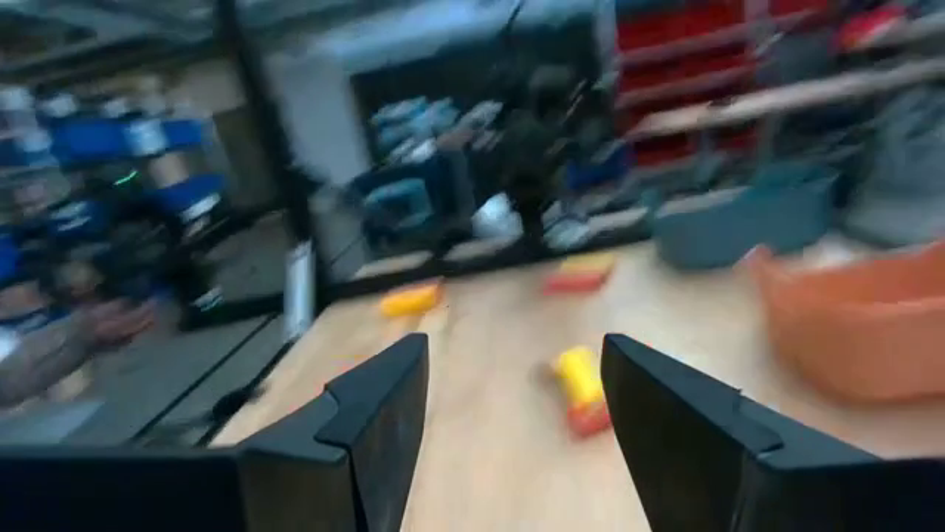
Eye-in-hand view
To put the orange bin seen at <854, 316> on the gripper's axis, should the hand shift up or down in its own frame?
It's down in the gripper's frame.
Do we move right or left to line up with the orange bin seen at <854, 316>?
Right!
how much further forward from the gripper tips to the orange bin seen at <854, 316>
Around 0.167 m to go.
